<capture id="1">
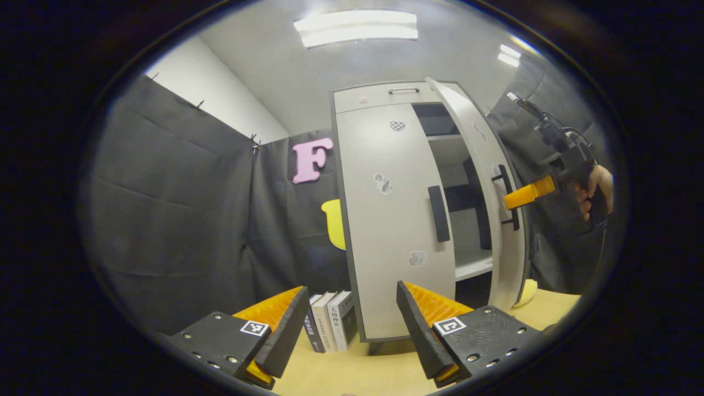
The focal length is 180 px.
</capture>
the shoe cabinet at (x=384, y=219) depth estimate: 43.8 centimeters
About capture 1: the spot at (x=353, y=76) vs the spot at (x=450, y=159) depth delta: 98.2 centimeters
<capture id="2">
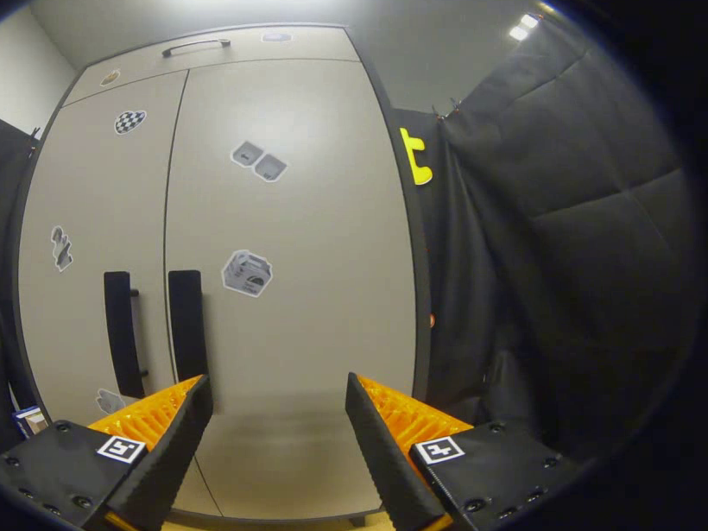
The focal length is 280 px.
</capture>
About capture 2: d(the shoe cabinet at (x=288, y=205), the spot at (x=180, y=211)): 11.2 centimeters
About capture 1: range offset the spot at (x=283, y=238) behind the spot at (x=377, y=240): 58.4 centimeters
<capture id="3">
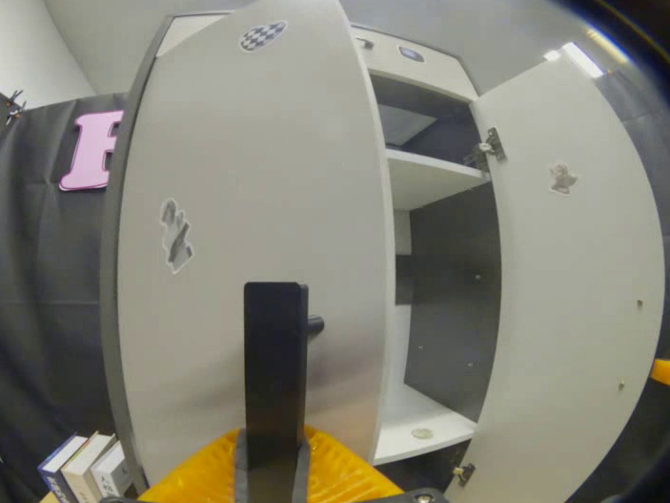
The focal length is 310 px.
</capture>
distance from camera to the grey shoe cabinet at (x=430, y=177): 49.4 centimeters
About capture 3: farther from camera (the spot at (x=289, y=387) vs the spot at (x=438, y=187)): the spot at (x=438, y=187)
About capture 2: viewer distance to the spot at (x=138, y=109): 23.0 centimeters
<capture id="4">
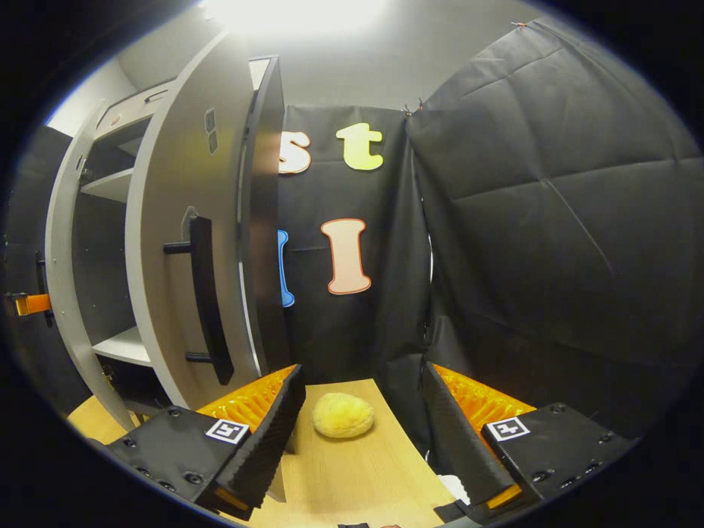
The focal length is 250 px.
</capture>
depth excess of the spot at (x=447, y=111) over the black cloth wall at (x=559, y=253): 30.6 centimeters
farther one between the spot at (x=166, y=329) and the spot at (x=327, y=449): the spot at (x=327, y=449)
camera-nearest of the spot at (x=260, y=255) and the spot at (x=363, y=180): the spot at (x=260, y=255)
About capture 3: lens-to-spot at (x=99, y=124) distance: 70.4 centimeters
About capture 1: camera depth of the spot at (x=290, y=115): 224.4 centimeters
